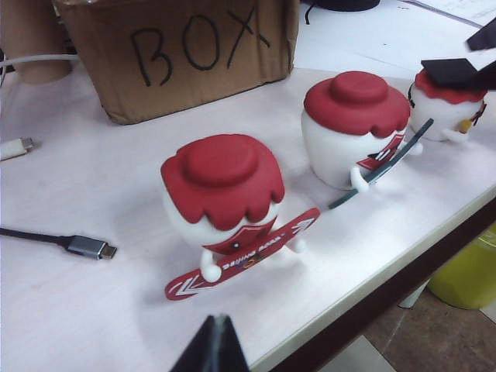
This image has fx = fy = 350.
Prompt: What forward distance along the gripper's axis separates the fingertips from the snowboard doll seen at (229, 206)? Use a full sentence.
Response: Counting only the direction the gripper points, the snowboard doll seen at (229, 206) is ahead of the jaw tips by 7.4 centimeters.

